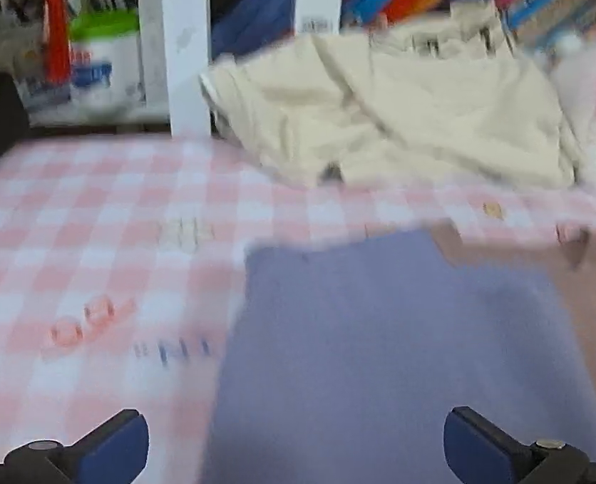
How far back from the lens is the point at (475, 271) in mm?
Answer:
318 millimetres
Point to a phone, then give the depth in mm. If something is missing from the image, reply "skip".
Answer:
skip
Locate a pink checked tablecloth with one point. If something is missing from the image, reply "skip".
Answer:
(68, 252)
is the point at (559, 285) further away than 470 millimetres from cam
Answer:
no
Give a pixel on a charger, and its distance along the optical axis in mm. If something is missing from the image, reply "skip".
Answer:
skip
